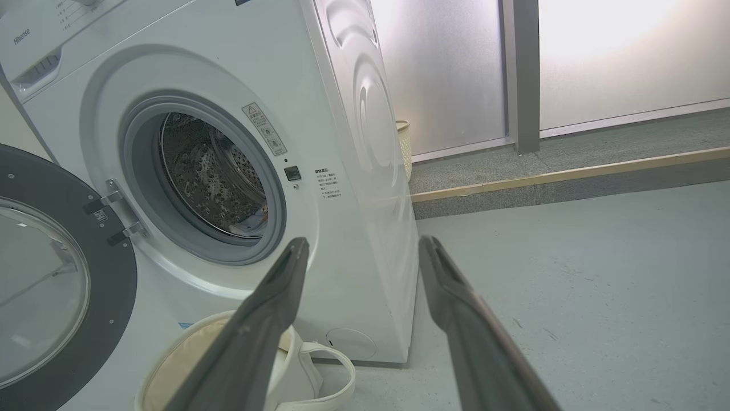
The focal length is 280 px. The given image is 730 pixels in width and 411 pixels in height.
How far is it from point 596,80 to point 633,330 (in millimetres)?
1003

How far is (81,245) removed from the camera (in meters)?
0.50

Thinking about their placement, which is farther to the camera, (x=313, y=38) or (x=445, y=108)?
(x=445, y=108)

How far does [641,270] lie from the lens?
0.68m

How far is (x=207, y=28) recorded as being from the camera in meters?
0.36

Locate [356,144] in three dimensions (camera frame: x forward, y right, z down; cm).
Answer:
(45.4, -0.8, -9.9)

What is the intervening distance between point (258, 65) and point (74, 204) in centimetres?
45.2

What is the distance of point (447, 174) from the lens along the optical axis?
1.22 metres

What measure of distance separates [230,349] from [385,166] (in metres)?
0.56

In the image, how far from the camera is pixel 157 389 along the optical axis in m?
0.53

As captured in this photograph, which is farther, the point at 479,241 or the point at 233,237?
the point at 479,241

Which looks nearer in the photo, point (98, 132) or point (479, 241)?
point (98, 132)

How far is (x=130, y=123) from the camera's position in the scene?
0.48 m

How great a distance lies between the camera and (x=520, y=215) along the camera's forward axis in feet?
3.35

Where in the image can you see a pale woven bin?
(404, 149)

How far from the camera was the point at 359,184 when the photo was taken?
452 mm

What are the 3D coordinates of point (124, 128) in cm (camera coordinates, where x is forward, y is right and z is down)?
(48.9, -42.3, -13.8)

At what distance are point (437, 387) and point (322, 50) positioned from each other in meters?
0.65
